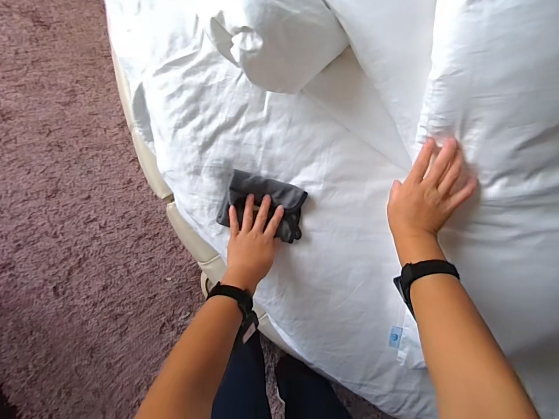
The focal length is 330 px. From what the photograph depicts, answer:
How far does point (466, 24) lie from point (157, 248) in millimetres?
954

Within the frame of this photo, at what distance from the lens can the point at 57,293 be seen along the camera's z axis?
0.963 metres

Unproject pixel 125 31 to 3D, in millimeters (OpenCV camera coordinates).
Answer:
(-277, -319, 572)

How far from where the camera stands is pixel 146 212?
3.367 feet

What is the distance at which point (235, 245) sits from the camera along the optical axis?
22.00 inches

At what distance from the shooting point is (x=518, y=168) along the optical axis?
0.467m

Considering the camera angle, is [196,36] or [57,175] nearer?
[196,36]

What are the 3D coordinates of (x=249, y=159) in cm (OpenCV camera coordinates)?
(-5.6, -8.9, 58.9)

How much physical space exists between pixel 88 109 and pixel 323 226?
0.839 meters

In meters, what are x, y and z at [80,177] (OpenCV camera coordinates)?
(-0.622, -0.100, 0.985)

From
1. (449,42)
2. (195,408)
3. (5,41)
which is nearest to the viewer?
(195,408)

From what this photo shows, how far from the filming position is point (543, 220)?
19.72 inches

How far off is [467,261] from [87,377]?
111.0 cm

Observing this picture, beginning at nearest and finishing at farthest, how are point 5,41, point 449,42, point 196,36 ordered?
point 449,42, point 196,36, point 5,41

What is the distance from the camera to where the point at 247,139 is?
58.5 centimetres

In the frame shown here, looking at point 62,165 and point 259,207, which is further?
point 62,165

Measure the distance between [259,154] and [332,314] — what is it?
1.097ft

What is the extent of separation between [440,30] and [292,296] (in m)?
0.471

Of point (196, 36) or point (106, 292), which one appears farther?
point (106, 292)

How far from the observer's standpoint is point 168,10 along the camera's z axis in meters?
0.542

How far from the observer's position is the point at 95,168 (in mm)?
997

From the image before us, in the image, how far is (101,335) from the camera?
100.4 centimetres

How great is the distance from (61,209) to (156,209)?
28.4 centimetres
